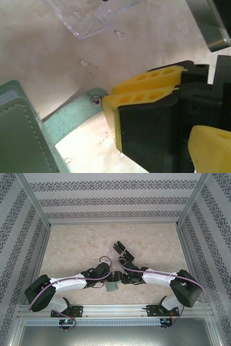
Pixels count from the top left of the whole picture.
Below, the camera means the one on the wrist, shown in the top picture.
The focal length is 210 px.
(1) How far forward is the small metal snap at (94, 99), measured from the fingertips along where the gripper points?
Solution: 78mm.
